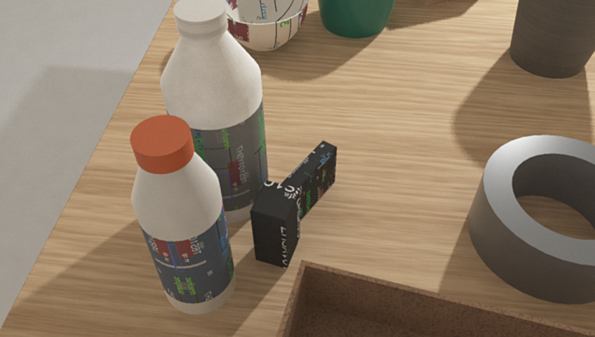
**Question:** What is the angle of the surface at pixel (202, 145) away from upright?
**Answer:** Roughly 0°.

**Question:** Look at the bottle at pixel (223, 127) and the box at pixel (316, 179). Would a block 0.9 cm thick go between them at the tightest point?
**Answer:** Yes.

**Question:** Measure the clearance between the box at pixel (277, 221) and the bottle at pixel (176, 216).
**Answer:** Roughly 1.7 cm.

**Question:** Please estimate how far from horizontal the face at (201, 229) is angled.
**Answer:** Roughly 90°.

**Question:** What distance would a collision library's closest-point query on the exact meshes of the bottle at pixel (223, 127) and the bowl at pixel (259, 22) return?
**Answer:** Roughly 13.2 cm.

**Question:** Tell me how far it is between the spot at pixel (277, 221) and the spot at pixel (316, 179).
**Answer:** Roughly 6.8 cm.

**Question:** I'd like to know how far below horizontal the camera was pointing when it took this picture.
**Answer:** Roughly 48°.

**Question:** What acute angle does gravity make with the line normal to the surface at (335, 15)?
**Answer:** Roughly 82°.

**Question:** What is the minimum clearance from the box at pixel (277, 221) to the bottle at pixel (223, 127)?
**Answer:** Roughly 1.9 cm.

